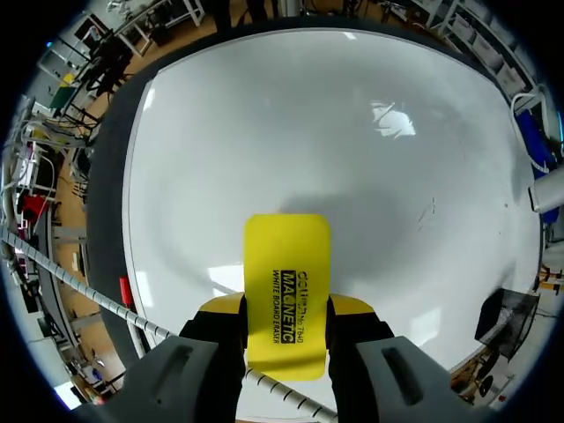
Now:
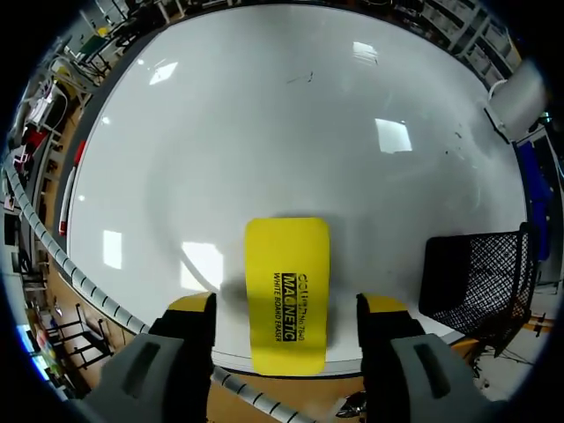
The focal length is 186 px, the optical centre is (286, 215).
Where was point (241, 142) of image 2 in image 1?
[398, 301]
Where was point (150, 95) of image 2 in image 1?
[227, 234]
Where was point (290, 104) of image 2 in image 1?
[426, 250]
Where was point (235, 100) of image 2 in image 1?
[382, 255]
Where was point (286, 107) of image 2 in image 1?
[425, 255]
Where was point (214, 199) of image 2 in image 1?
hidden
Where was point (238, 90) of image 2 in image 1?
[380, 240]
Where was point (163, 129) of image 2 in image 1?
hidden
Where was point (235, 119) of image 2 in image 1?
[389, 280]
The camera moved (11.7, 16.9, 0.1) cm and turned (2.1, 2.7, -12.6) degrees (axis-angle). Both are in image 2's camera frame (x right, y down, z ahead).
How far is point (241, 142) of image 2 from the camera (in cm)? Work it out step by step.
Match in image 1: (398, 301)
Lens distortion: too large to triangulate
Depth by eye ≈ 14.1 cm
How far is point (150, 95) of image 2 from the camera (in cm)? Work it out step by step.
Match in image 1: (227, 234)
Lens distortion: too large to triangulate
Depth by eye ≈ 15.6 cm
